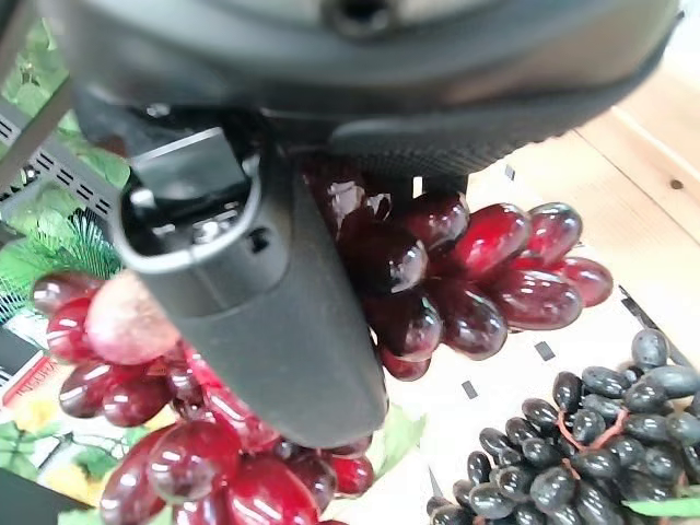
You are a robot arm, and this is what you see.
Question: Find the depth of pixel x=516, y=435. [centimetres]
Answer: 21.3

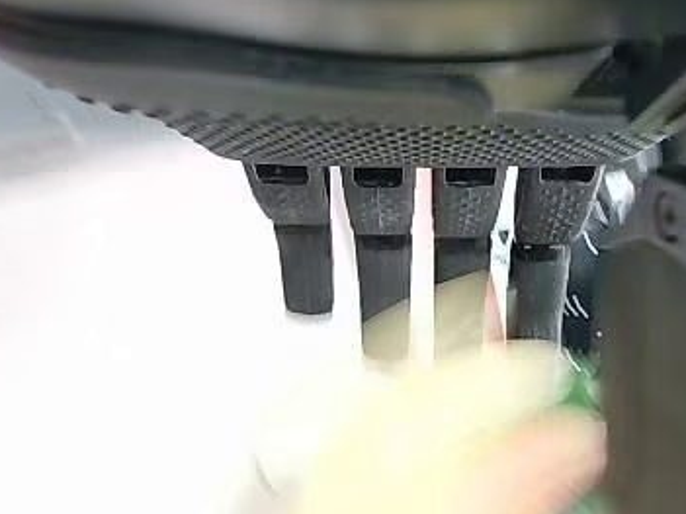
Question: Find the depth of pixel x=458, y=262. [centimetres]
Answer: 14.2

